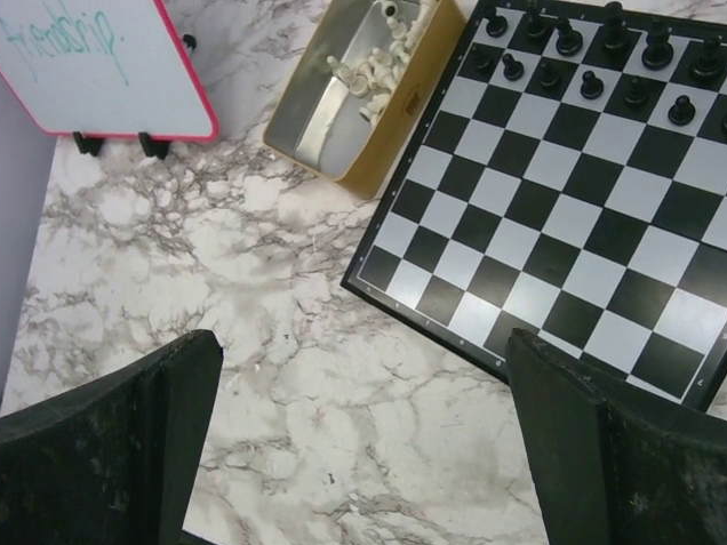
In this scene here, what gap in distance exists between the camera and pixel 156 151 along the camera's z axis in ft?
2.036

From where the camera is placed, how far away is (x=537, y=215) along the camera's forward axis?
363 millimetres

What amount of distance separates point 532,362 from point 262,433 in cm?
40.7

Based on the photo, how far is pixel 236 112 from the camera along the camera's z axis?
1.907 ft

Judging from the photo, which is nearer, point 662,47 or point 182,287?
point 662,47

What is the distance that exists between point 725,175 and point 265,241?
0.397 metres

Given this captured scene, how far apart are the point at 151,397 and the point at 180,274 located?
504 mm

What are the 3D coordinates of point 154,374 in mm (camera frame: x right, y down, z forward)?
(-45, 22, 108)

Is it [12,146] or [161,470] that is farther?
[12,146]

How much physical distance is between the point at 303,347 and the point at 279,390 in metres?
0.048

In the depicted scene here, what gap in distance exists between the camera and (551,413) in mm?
108

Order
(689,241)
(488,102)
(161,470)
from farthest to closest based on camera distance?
(488,102), (689,241), (161,470)

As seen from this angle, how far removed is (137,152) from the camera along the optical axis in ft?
2.191

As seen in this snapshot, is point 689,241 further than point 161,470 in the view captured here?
Yes

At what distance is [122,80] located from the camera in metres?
0.563

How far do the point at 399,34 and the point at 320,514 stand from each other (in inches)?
17.51

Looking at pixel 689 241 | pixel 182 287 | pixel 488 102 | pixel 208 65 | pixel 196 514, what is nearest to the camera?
pixel 689 241

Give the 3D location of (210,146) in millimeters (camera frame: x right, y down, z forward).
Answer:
(-180, -149, 593)

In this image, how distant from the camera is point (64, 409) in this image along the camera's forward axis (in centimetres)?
8.8

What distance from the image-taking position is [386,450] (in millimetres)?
411

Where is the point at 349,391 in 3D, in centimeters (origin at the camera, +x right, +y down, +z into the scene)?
(-1.2, 10.5, 43.9)

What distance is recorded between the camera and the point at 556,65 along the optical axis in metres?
0.376

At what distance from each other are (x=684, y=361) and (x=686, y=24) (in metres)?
0.230
